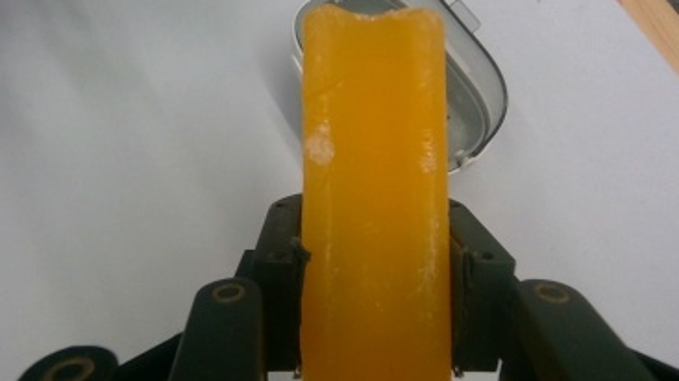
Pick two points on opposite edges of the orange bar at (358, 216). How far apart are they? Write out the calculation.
Real size ≈ 3.0 cm
Endpoints: (304, 216), (446, 216)
Size in the image = 446 - 304 = 142 px
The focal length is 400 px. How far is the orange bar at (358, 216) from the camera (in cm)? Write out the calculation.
Distance = focal length * real size / size in the image = 400 * 3.0 / 142 = 8.5 cm
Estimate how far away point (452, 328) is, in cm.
8.2
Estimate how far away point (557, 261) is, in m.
0.245
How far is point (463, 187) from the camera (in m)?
0.254
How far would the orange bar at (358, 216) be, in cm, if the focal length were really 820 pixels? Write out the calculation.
Distance = focal length * real size / size in the image = 820 * 3.0 / 142 = 17.3 cm
